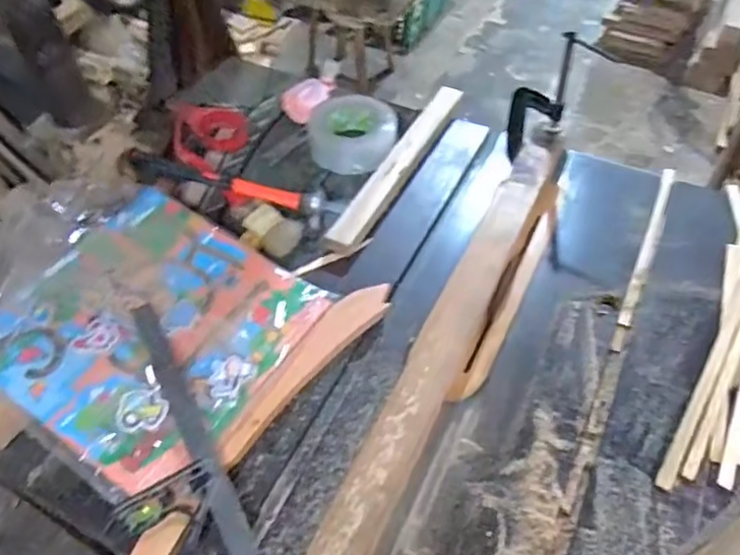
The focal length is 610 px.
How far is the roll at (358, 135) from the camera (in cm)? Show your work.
Edge pixels: (307, 133), (398, 133)
True size ≈ 13.7 cm
Size in the image = 398 − 307 = 91 px
Depth = focal length × true size / size in the image = 610 × 13.7 / 91 = 91.8 cm
